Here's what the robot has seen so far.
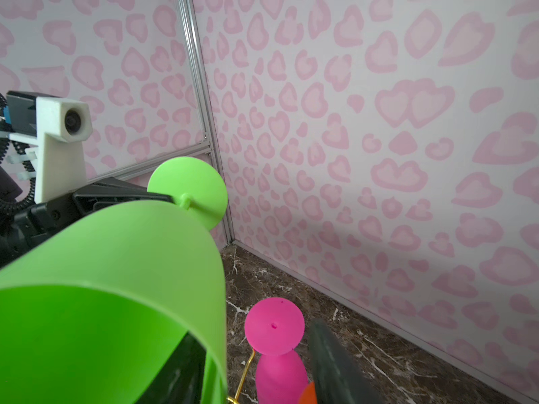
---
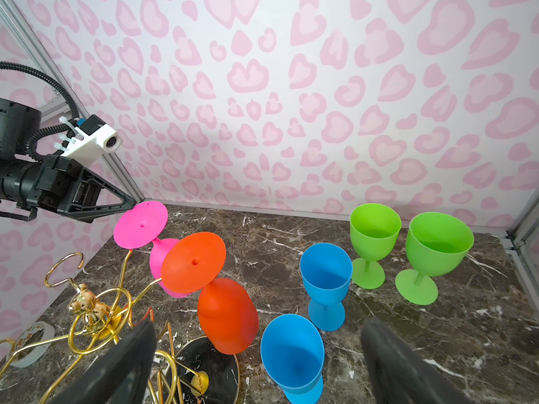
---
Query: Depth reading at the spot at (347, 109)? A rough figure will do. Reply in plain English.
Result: It's roughly 50 centimeters from the lens.
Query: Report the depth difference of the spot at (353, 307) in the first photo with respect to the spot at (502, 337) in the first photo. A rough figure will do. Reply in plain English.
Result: The gap is 18 centimeters.
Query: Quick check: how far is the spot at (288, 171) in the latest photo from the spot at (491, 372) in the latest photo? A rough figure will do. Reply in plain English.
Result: It's about 52 centimeters.
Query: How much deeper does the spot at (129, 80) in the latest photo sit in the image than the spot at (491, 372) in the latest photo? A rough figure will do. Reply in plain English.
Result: 22 centimeters farther.
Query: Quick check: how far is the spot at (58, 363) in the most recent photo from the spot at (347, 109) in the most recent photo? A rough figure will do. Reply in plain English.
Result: roughly 85 centimeters
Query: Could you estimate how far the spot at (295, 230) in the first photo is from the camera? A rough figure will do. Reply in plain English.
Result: Maybe 73 centimeters.
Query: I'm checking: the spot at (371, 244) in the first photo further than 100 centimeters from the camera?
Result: no
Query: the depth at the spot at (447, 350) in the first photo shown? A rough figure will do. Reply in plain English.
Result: It's about 55 centimeters away.
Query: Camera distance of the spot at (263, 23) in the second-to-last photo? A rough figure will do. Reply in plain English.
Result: Looks like 55 centimeters.
